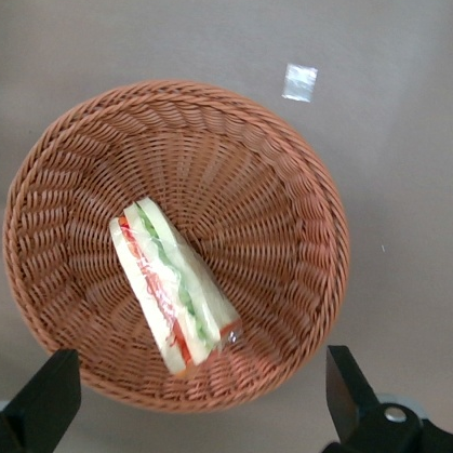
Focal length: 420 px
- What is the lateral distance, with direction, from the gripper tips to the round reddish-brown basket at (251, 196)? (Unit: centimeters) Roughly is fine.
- Right by 3 centimeters.
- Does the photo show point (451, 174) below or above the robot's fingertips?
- In the photo, point (451, 174) is above the robot's fingertips.
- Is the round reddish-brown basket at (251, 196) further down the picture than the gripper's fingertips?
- No.
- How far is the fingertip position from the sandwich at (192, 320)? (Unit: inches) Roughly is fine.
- 6 inches.
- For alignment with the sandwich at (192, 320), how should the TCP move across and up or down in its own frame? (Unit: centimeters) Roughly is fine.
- Left by 1 centimeter, down by 6 centimeters.
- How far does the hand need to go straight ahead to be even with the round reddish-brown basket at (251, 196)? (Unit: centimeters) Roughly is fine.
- 23 centimeters.
